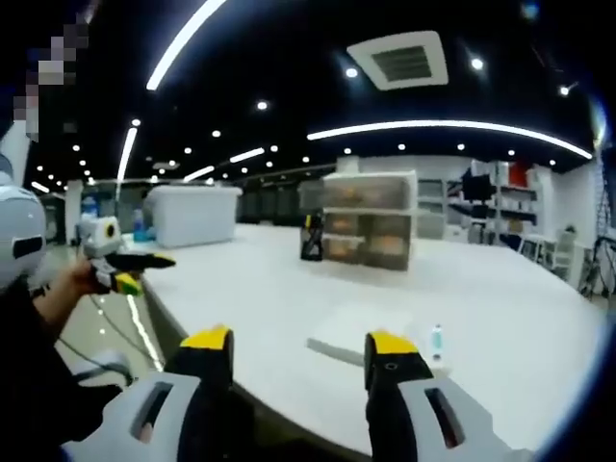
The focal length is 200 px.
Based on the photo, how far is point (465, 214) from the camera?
3.661 m

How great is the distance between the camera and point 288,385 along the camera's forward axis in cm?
13.8

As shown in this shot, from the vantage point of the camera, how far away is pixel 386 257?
1.468 ft

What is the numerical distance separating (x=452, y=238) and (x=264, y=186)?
17.578 ft

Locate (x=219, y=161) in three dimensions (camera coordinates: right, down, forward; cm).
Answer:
(-239.9, -223.6, 527.3)

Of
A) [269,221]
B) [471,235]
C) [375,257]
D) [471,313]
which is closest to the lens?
[471,313]

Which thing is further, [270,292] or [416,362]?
[270,292]

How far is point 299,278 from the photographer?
1.392 ft

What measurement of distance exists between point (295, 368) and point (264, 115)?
420.1 cm

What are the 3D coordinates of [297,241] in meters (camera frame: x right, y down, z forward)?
(-0.023, 0.013, 0.939)

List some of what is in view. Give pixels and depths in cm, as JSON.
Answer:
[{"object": "white bin", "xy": [193, 214], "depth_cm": 74.4}]

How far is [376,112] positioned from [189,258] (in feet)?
12.460

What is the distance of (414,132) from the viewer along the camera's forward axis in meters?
3.670

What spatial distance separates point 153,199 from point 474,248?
56.04 inches

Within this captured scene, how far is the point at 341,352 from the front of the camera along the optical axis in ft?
0.565

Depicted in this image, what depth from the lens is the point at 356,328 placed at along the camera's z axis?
205 millimetres

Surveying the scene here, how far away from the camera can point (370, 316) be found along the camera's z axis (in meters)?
0.231

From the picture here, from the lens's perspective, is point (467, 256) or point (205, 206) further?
point (205, 206)
